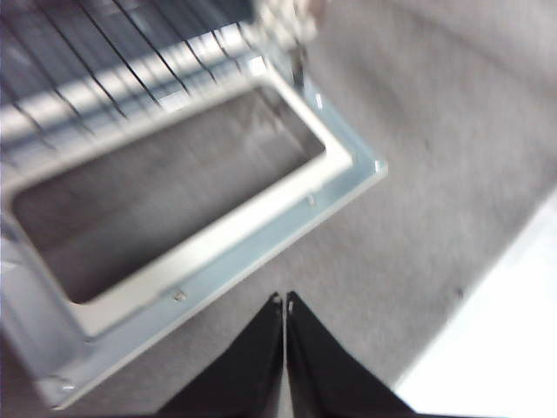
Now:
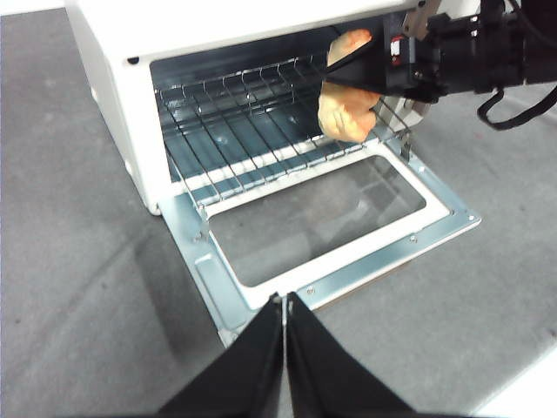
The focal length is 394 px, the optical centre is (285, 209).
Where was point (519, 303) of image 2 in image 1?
[425, 260]
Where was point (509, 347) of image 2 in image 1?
[416, 314]
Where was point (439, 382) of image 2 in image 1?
hidden
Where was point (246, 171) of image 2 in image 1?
[68, 117]
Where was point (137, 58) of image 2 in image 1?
out of view
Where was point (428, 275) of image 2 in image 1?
[330, 240]
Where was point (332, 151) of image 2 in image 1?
[200, 80]
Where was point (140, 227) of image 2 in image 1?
out of view
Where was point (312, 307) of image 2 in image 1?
[180, 323]
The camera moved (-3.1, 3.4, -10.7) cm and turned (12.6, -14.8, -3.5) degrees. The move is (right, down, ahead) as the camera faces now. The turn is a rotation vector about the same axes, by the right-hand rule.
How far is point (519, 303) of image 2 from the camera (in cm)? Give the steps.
Match in image 1: (425, 260)
Lens distortion: small
Without the rotation = (425, 260) rotated by (-12.6, 14.8, 3.5) degrees = (562, 382)
Shift in y = 382 - 303 = 79 px
Pixels from centre = 382 - 209 = 173 px
Depth = (focal length · move down - pixels from centre · move ahead) / shift = (394 · 3.4 - 173 · (-10.7)) / 79 = (1339.6 - (-1851.1)) / 79 = 3190.7 / 79 = 40.4 cm
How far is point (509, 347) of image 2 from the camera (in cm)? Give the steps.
Match in image 1: (416, 314)
Lens distortion: small
Without the rotation = (416, 314) rotated by (-12.6, 14.8, 3.5) degrees = (553, 452)
Shift in y = 452 - 347 = 105 px
Pixels from centre = 452 - 209 = 243 px
Depth = (focal length · move down - pixels from centre · move ahead) / shift = (394 · 3.4 - 243 · (-10.7)) / 105 = (1339.6 - (-2600.1)) / 105 = 3939.7 / 105 = 37.5 cm
